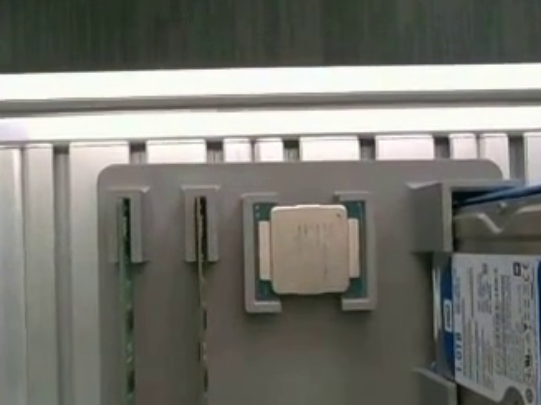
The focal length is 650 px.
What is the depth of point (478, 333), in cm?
27.5
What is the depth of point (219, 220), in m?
0.33
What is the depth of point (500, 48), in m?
1.21
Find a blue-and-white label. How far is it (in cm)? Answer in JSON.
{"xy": [502, 338], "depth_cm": 25.3}
